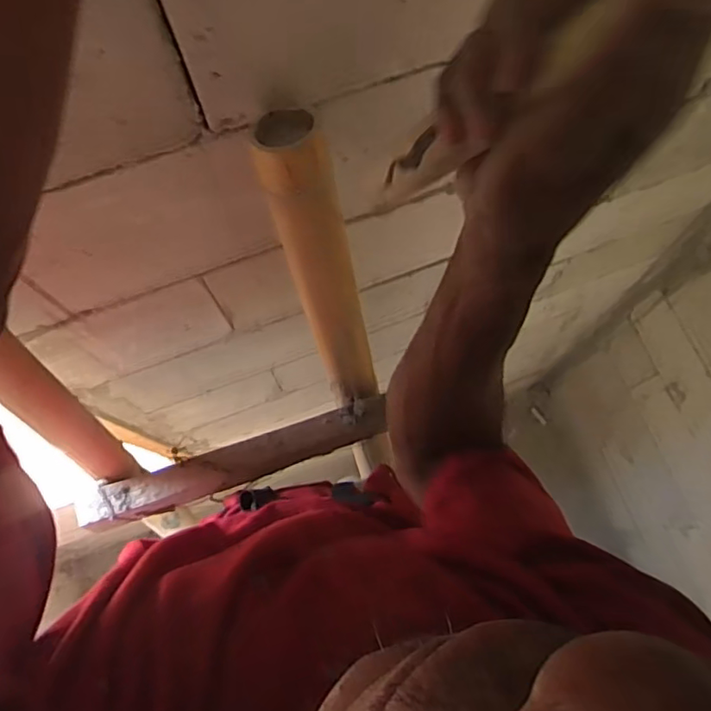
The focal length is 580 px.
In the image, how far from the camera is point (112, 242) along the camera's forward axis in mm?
548

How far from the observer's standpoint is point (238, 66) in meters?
0.412

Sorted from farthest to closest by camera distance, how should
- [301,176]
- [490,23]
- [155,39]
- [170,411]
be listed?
[170,411] > [301,176] > [155,39] > [490,23]

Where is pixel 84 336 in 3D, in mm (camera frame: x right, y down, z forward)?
(-313, -22, 671)

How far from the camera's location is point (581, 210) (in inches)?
9.43

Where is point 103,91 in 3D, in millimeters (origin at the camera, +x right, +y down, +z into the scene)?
(-167, -175, 384)

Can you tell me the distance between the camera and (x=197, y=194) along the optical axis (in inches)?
20.47

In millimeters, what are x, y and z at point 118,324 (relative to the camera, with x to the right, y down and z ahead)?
(-279, -37, 682)

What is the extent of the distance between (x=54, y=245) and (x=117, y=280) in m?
0.094

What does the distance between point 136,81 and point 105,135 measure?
52 mm

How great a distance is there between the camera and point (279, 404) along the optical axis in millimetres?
1424

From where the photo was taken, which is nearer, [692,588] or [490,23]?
[490,23]

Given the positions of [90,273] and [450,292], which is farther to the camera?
[90,273]

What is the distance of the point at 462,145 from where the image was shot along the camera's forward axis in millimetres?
241

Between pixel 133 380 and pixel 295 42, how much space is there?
61.0 cm

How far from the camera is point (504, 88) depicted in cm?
21.5

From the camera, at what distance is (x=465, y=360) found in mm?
333

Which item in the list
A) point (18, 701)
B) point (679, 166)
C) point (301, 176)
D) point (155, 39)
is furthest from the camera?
point (679, 166)

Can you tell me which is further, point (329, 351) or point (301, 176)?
point (329, 351)

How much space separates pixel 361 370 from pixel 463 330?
391mm

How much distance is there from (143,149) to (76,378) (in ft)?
1.404

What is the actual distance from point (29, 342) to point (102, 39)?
0.397 meters

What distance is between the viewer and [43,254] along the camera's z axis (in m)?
0.522
